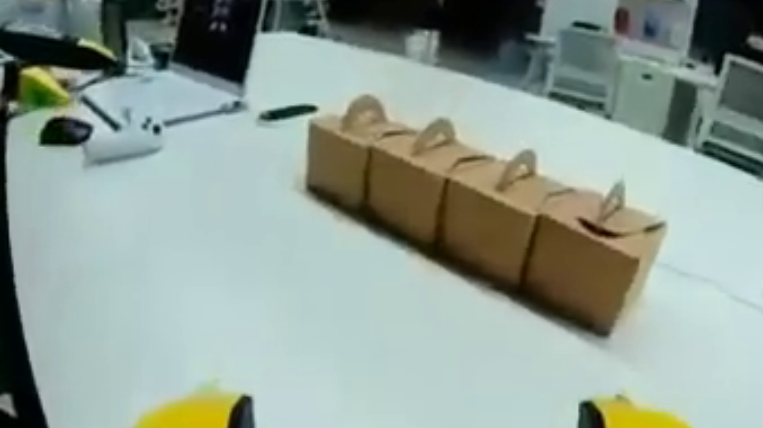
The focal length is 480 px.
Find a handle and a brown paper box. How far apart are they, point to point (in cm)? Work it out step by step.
Handle: at (523, 165), depth: about 45.6 cm
Brown paper box: at (413, 167), depth: about 46.7 cm
Offset across the image: about 10.7 cm
Depth offset = 46.7 - 45.6 = 1.1 cm
Total distance = sqrt(offset across the image^2 + depth offset^2) = sqrt(10.7^2 + 1.1^2) = 10.8 cm
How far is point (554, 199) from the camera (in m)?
0.42
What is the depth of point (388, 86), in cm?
110.1
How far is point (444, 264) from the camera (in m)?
0.46
